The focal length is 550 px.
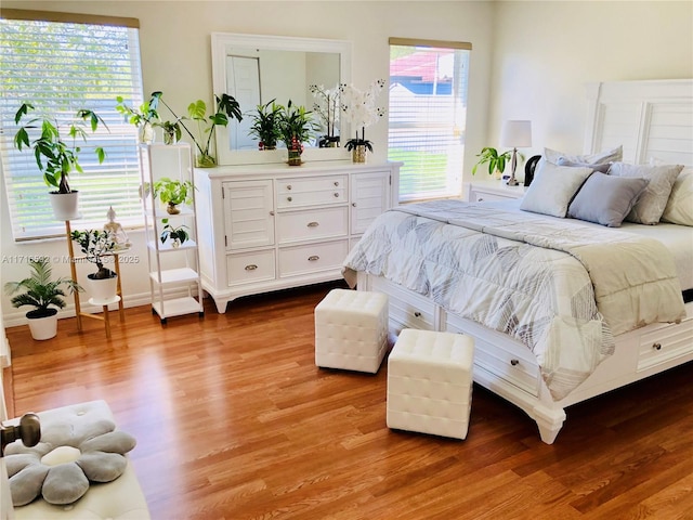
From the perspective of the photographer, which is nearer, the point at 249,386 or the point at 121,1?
the point at 249,386

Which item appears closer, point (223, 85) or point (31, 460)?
point (31, 460)

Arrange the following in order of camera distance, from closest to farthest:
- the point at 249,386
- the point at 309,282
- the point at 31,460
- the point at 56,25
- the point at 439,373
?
the point at 31,460 < the point at 439,373 < the point at 249,386 < the point at 56,25 < the point at 309,282

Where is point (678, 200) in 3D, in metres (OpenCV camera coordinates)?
(1.98, -0.35, 3.28)

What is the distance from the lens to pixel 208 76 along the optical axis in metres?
4.08

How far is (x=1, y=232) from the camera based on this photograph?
3633mm

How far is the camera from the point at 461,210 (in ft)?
11.2

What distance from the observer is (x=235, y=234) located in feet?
13.0

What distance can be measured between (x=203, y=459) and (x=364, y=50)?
11.9 ft

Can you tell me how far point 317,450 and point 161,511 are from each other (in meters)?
0.69

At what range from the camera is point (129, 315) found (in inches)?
158

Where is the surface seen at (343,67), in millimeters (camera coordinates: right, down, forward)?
(-23, -1608, 4590)

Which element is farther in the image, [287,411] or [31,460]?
[287,411]

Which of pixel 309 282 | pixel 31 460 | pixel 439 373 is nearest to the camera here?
pixel 31 460

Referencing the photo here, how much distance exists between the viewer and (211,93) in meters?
4.12

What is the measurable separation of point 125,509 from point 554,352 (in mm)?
1697

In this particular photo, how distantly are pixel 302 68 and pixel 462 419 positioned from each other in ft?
10.1

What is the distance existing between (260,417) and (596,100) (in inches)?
140

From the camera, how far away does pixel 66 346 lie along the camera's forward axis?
11.5 feet

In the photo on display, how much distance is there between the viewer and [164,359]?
3.31 meters

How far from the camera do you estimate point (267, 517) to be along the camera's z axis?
203cm

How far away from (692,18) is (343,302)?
3109mm

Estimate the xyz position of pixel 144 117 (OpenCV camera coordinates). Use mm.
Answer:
(-1338, -943, 3635)
